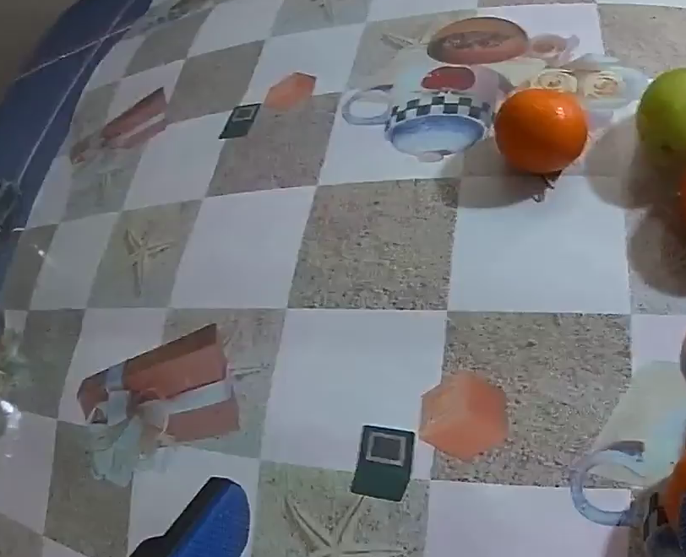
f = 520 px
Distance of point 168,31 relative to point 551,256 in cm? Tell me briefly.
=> Best guess: 34.7 cm.
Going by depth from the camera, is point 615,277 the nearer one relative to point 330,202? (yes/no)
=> yes
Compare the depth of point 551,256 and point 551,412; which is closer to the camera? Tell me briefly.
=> Closer: point 551,412
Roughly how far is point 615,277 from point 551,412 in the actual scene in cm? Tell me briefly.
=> Best guess: 5.6 cm.
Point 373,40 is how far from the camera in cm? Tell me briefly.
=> 27.8 cm.
